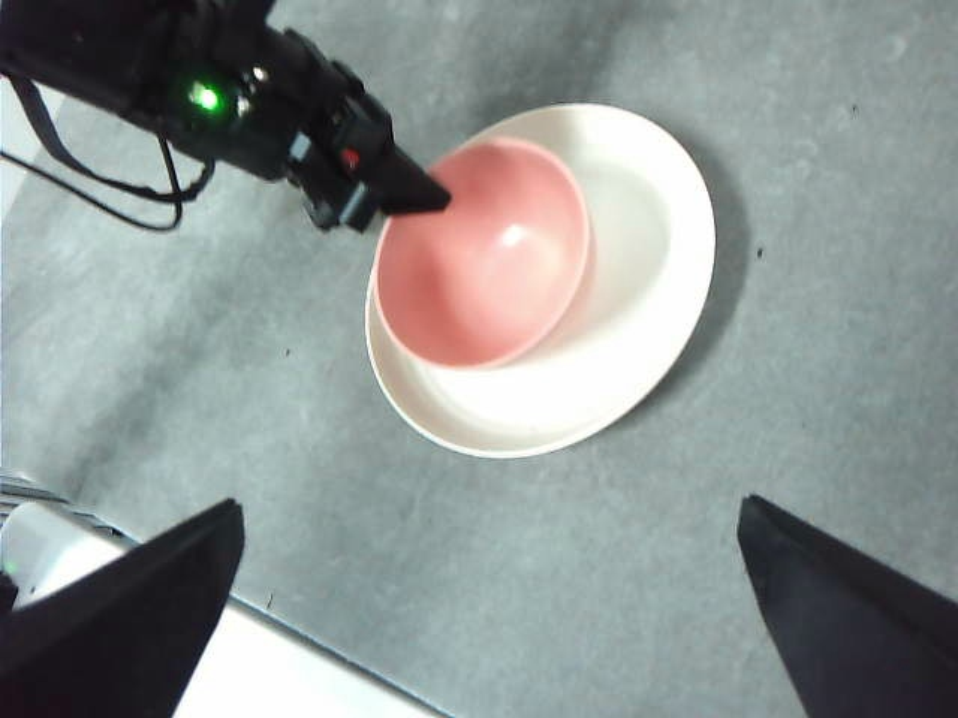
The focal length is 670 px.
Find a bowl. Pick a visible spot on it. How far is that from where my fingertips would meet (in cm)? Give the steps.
Where the fingertips would meet: pixel (496, 519), depth: about 12.3 cm
Bowl: pixel (481, 255), depth: about 39.1 cm
Ahead = object depth - fingertip depth = 39.1 - 12.3 = 26.8 cm
Right of the fingertips: about -0.7 cm
Down from the fingertips: about -8.9 cm
Total distance = sqrt(ahead^2 + right^2 + down^2) = sqrt(26.8^2 + (-0.7)^2 + (-8.9)^2) = 28.2 cm
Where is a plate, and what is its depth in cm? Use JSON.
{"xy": [629, 286], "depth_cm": 34.8}
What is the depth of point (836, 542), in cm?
10.2
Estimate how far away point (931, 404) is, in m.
0.271
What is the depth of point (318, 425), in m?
0.423
